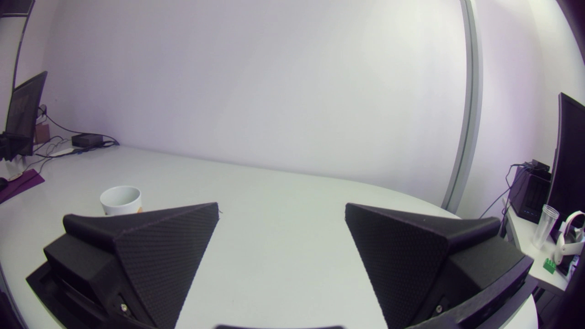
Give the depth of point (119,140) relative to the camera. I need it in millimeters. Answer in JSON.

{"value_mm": 842}

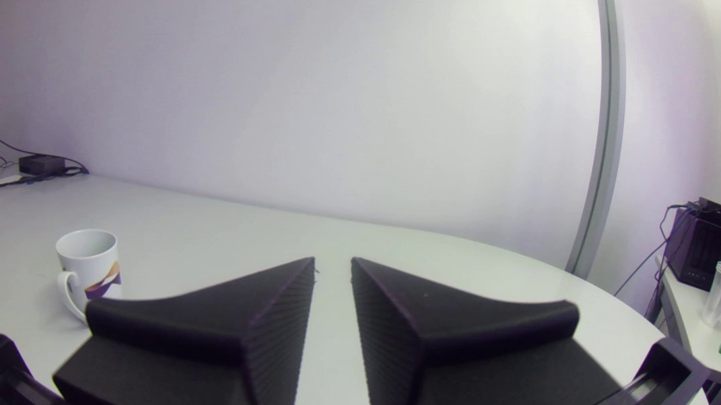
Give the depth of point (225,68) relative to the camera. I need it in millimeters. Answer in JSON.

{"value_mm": 656}

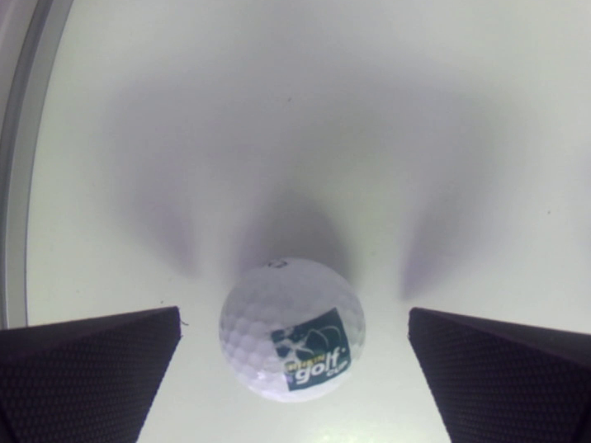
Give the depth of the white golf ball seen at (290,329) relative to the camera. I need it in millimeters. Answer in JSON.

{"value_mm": 90}

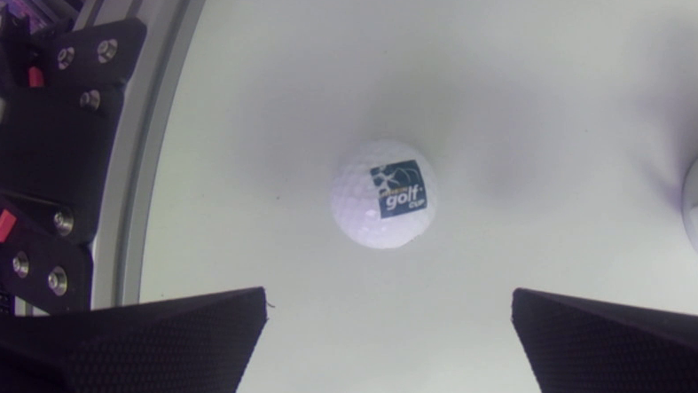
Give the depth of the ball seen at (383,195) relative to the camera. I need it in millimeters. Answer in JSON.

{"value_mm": 141}

